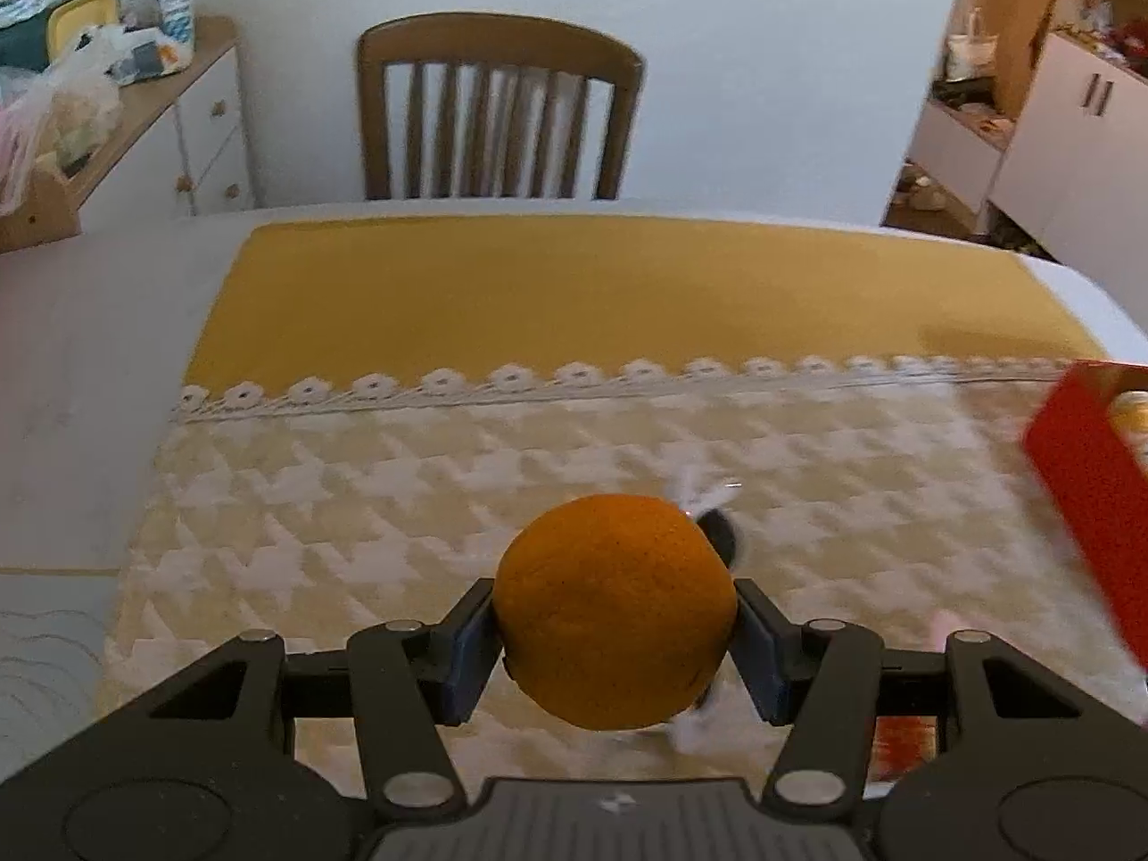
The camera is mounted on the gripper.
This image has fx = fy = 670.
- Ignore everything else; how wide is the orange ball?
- 1.9 inches
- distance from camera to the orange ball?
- 4.8 inches
